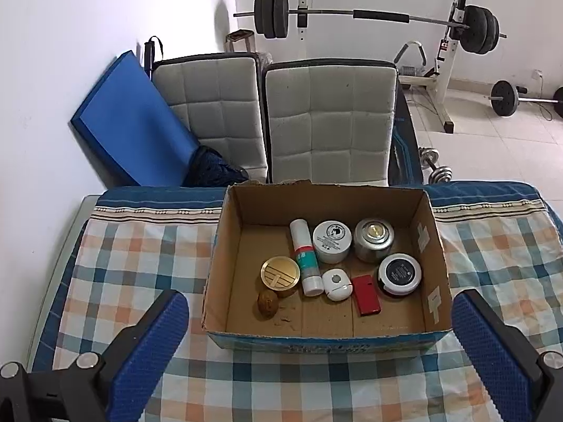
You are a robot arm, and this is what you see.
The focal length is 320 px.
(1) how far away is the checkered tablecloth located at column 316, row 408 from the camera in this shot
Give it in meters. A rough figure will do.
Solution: Maybe 0.39 m.
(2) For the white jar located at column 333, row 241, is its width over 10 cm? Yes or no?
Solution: no
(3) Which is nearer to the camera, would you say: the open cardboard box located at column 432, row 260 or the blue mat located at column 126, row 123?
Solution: The open cardboard box is in front.
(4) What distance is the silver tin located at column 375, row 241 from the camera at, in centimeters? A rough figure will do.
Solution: 52 cm, roughly.
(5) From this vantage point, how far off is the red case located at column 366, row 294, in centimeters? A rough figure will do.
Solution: 51 cm.
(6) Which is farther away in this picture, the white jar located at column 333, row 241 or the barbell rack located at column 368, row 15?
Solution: It would be the barbell rack.
